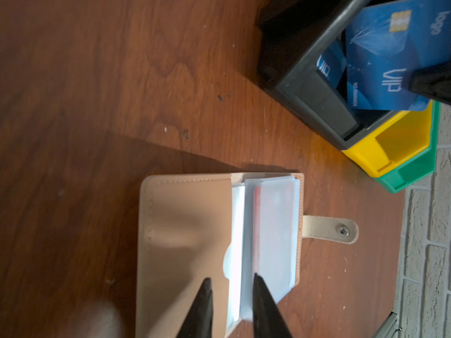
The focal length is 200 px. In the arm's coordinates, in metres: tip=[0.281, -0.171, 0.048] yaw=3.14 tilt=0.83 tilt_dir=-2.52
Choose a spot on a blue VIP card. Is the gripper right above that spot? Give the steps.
Blue VIP card: pixel (400, 58)
Where the gripper would land: (198, 265)
Gap right in the image ≈ 0.131 m
Gap up in the image ≈ 0.128 m
Image right, in the arm's axes = (cos(yaw), sin(yaw)) = (cos(3.14), sin(3.14)) = (-1.000, 0.002)
Image up, in the arm's axes = (-sin(yaw), cos(yaw)) = (-0.002, -1.000)
Move = gap right * image right + gap up * image up = 0.131 * (-1.000, 0.002) + 0.128 * (-0.002, -1.000) = (-0.131, -0.128) m
Target = tip + move = (0.281, -0.171) + (-0.131, -0.128) = (0.150, -0.299) m
Length of the move = sqrt((-0.131)^2 + (-0.128)^2) = 0.183 m
Lined up (within 0.02 m)? 0.183 >= 0.02, so no
